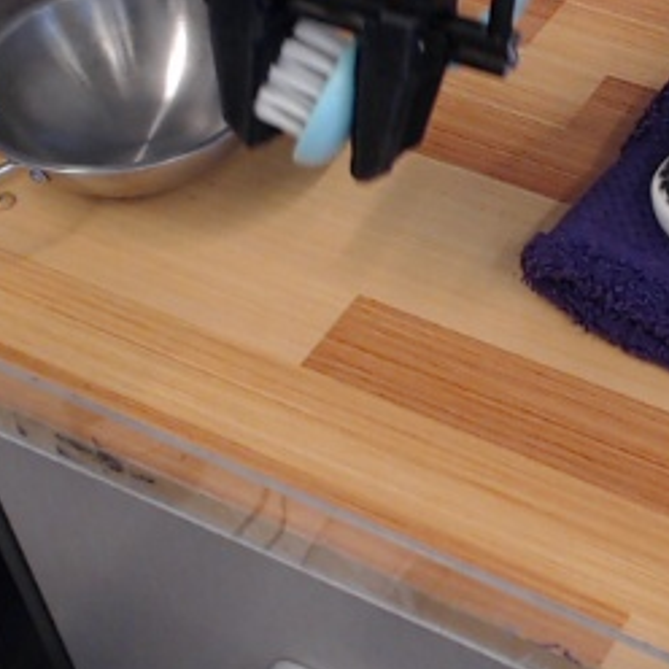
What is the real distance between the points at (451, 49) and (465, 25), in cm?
0.7
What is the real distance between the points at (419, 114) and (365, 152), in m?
0.02
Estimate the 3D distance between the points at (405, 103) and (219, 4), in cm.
5.6
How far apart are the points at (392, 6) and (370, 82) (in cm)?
2.1
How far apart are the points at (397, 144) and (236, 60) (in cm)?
4.8
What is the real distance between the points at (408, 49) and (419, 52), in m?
0.003
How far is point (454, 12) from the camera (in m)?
0.42
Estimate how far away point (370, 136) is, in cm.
42.8
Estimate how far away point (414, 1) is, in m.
0.41
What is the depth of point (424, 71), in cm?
42.0
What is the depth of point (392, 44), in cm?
41.2
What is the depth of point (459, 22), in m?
0.42
